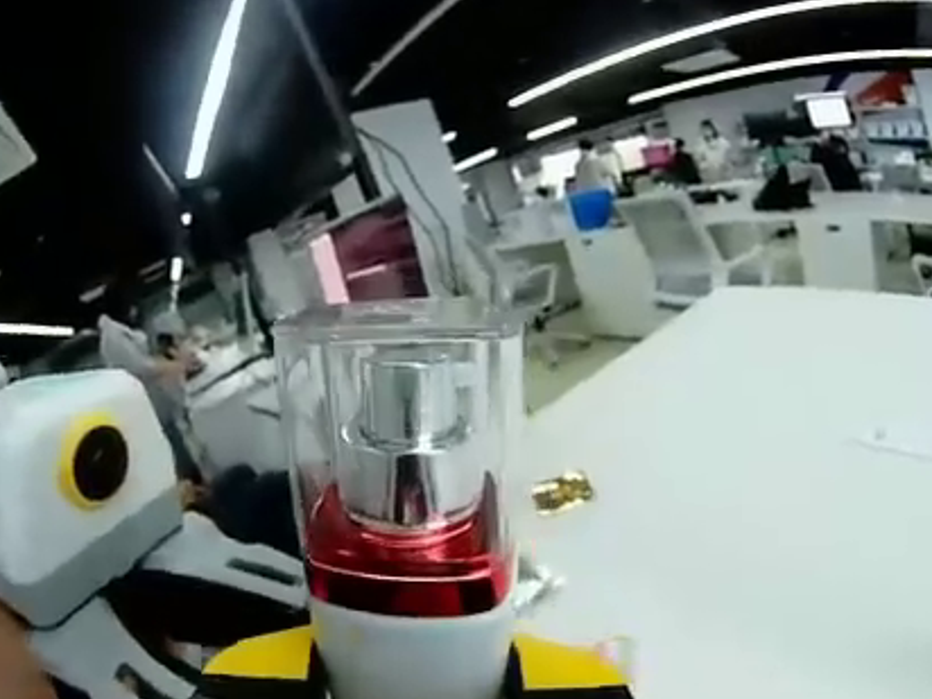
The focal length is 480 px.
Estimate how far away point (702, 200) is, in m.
2.569
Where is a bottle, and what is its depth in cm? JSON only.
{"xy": [399, 387], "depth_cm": 6.7}
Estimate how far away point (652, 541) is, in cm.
38.0
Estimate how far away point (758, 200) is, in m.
1.832
